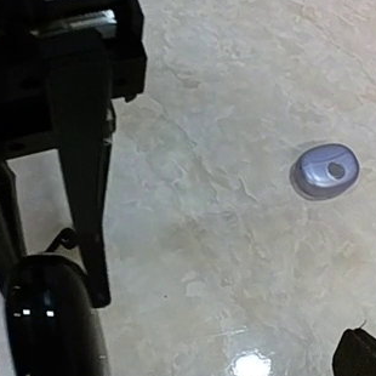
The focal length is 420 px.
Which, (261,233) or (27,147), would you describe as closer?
(27,147)

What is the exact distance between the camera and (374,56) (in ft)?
1.543

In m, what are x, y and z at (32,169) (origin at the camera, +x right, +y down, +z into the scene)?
(-0.149, -0.017, 0.378)

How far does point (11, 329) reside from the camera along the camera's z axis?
9.6cm

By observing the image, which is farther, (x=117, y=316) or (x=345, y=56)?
(x=345, y=56)

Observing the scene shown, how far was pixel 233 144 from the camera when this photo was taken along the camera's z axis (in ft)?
1.312

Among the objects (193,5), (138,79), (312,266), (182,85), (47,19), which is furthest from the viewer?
(193,5)

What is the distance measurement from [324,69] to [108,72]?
392mm

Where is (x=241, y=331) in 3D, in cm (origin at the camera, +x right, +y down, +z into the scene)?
(4.4, 11.6, 31.9)

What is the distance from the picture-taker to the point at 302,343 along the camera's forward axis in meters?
0.314

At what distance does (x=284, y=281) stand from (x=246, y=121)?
16.6 cm

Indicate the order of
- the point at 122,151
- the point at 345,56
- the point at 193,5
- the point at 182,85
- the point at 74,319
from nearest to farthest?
the point at 74,319 → the point at 122,151 → the point at 182,85 → the point at 345,56 → the point at 193,5

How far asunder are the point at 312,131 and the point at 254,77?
9.1 centimetres

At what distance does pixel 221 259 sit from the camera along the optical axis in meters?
0.346

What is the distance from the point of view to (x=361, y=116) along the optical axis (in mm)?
425

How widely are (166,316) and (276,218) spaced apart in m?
0.130

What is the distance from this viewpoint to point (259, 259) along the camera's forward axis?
0.347 meters

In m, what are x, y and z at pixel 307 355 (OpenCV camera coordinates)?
(0.098, 0.136, 0.310)

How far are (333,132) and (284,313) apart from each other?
195mm

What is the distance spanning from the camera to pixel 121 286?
0.332m

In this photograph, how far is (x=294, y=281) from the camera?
339 mm

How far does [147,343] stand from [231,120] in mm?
229

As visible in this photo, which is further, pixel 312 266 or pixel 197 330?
pixel 312 266
